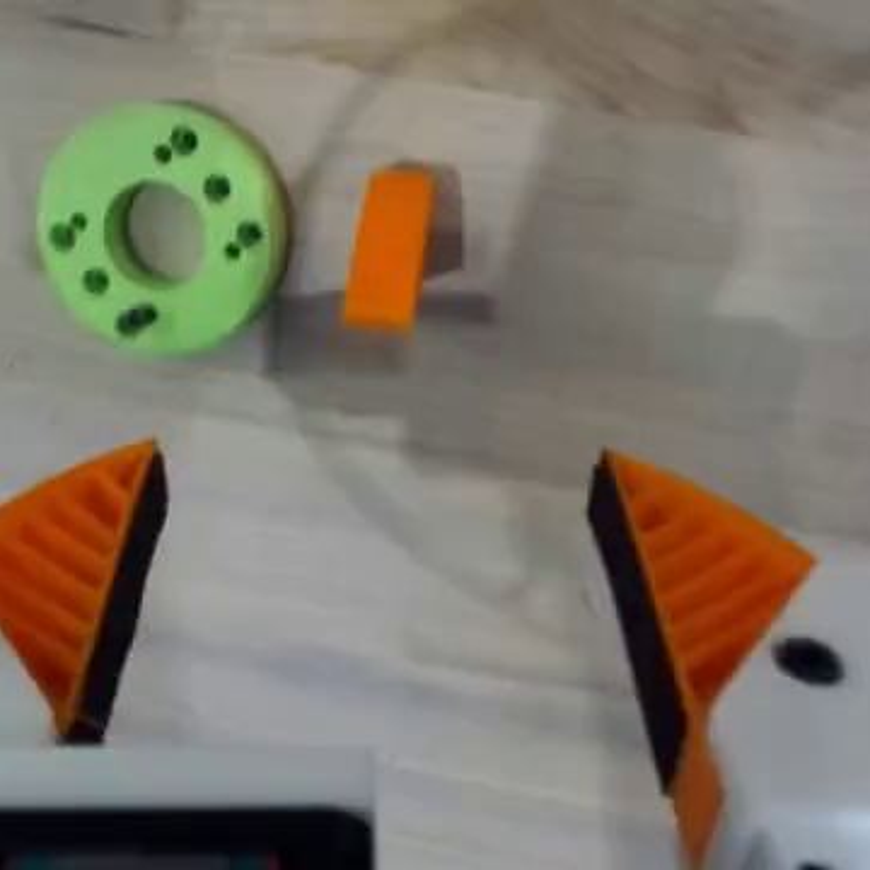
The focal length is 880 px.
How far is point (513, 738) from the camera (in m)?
0.387
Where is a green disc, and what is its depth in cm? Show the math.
Location: (155, 143)
Opposite edges: (37, 229), (286, 229)
Size in the image = 286 − 37 = 249 px
True size ≈ 9.0 cm
Depth = focal length × true size ÷ size in the image = 880 × 9.0 ÷ 249 = 31.8 cm
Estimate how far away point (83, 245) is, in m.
0.320
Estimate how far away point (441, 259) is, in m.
0.328
